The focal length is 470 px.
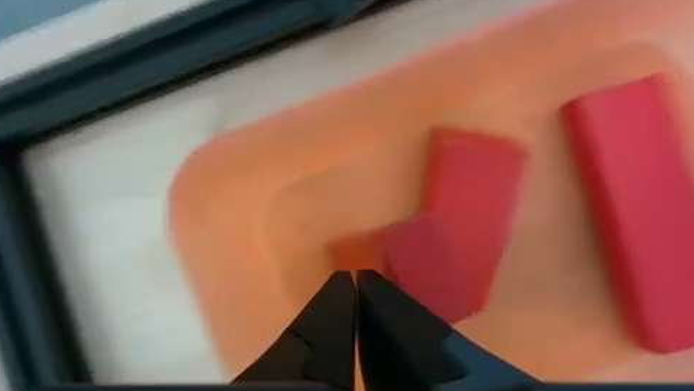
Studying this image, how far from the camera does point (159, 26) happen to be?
0.17 metres

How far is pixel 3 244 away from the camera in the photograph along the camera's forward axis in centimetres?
16.2

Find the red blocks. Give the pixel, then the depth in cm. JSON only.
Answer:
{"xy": [647, 212], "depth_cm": 16.3}

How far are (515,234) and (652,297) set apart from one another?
4.7cm

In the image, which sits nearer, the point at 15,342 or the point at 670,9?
the point at 15,342

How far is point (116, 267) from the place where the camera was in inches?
7.04

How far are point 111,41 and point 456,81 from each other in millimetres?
128

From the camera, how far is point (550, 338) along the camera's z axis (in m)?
0.17

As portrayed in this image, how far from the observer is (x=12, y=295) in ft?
0.53

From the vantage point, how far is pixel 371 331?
8.3 cm

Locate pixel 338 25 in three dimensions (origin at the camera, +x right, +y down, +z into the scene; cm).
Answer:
(-0.4, -6.3, 17.5)

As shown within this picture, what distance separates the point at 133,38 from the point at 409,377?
0.16m

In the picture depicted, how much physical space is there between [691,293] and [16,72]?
0.848ft

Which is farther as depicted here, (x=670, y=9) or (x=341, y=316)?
(x=670, y=9)

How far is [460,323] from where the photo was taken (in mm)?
175

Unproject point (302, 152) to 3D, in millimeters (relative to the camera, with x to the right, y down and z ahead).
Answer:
(-17, -16, 178)

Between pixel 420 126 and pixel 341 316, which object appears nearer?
pixel 341 316

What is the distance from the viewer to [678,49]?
7.14 inches
